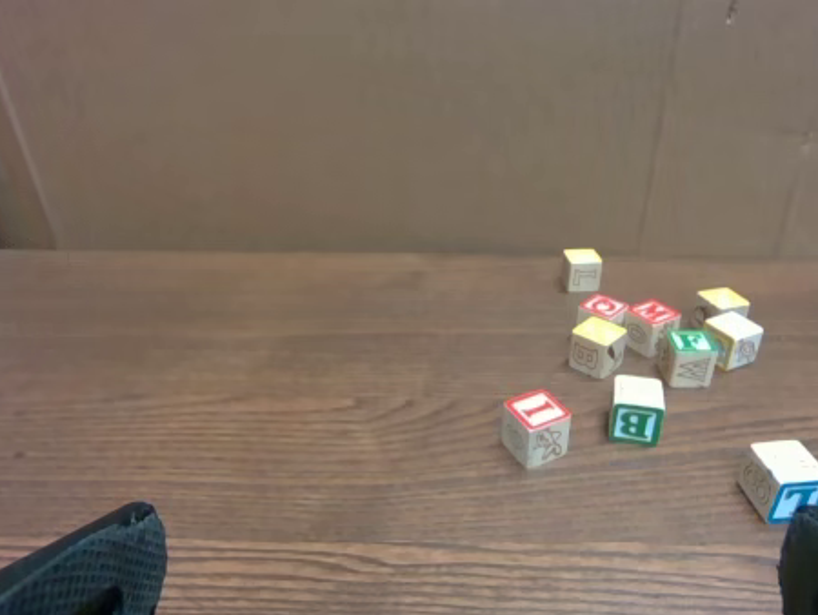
Judging by the camera image, is 'the gripper is not to the left of the green-print cube at column 638, row 397' true or false?
(A) true (B) false
(B)
Which half of the photo would a careless crop have to discard to lose the yellow-topped cube at column 598, row 335, left or right?
(A) left (B) right
(B)
